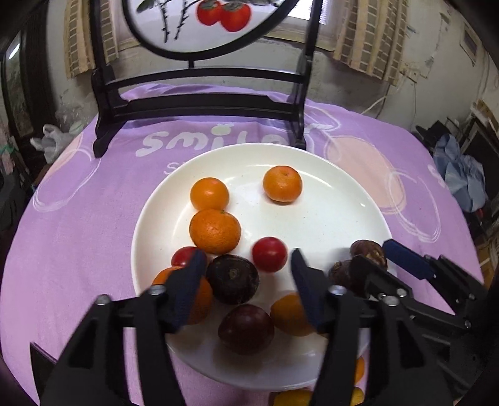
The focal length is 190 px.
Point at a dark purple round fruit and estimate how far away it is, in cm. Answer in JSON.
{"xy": [232, 279], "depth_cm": 13.8}
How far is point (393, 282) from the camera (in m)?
0.083
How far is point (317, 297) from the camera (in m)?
0.071
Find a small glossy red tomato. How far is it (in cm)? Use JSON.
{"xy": [269, 254], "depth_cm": 13.7}
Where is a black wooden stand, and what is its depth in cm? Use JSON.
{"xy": [200, 103], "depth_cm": 27.6}
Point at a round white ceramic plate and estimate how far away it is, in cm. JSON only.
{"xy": [327, 200], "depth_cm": 21.8}
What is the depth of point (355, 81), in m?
0.691
